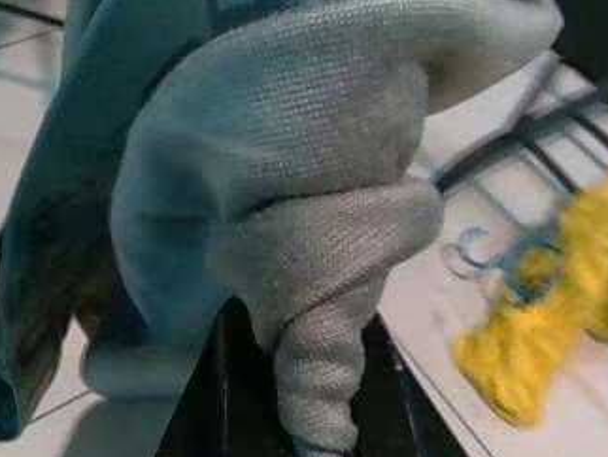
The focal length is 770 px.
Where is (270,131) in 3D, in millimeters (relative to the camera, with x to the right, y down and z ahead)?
(-3, -9, 71)

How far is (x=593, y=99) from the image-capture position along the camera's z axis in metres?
0.97

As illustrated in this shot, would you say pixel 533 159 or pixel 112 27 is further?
pixel 533 159

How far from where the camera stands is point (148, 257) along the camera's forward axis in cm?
10.5

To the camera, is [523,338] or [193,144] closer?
[193,144]

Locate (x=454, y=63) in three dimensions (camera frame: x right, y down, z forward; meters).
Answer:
(0.014, -0.016, 0.076)

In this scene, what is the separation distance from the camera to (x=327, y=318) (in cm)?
7.3

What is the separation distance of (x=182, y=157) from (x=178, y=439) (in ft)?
0.09

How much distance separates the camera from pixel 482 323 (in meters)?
0.85

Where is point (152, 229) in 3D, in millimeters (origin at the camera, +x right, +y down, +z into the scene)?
(-20, 0, 99)

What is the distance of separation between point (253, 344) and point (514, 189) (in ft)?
3.04

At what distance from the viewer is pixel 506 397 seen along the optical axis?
0.80 meters

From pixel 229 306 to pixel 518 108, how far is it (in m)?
1.03

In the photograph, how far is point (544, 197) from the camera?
96.6 centimetres

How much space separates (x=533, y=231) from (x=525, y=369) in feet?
0.61

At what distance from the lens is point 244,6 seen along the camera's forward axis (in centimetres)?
7.6

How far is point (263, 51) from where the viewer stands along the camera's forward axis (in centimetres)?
7.0

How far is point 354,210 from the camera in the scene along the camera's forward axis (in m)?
0.07

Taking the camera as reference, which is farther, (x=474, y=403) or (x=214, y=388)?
(x=474, y=403)

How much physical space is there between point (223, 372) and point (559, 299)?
2.648 ft
